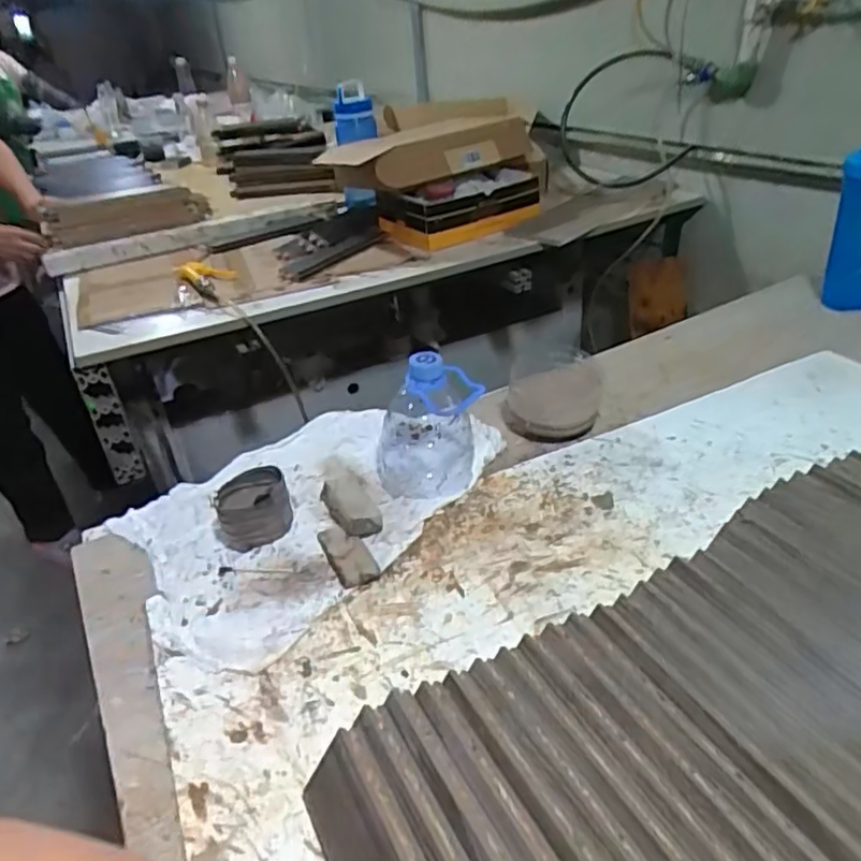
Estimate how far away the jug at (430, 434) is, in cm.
64.8
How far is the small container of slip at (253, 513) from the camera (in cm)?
61.3
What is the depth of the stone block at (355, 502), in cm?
62.1
